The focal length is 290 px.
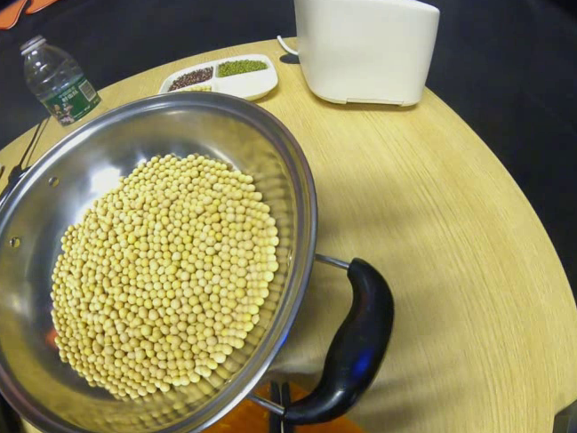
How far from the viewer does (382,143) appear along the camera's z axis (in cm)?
24.5

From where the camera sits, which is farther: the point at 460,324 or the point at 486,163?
the point at 486,163

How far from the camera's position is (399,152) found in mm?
237

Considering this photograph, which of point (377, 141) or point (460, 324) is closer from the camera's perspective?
point (460, 324)

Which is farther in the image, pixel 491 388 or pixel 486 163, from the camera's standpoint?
pixel 486 163

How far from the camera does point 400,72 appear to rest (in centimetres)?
22.9

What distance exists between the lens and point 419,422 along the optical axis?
11.2cm

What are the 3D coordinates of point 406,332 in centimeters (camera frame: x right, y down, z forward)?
(7.3, 7.7, 14.8)

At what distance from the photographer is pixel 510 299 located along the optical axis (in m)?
0.151

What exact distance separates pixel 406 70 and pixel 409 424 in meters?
0.322

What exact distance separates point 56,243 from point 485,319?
33.9 cm

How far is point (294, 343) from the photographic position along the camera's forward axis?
0.151 m

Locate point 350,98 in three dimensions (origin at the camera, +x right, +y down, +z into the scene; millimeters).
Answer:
(62, -137, 260)

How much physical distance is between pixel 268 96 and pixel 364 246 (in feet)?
0.768

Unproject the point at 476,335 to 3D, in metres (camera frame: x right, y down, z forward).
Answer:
(0.125, 0.081, 0.140)

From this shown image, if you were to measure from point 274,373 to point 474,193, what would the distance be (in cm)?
22.1

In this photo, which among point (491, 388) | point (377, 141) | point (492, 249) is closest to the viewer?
point (491, 388)

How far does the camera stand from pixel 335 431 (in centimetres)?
7.5

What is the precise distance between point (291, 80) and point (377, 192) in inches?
8.98

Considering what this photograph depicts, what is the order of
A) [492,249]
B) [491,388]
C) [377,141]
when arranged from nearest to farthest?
[491,388] → [492,249] → [377,141]

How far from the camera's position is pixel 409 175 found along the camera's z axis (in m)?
0.220

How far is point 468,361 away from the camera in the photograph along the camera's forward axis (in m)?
0.131

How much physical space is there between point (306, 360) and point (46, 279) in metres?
0.218
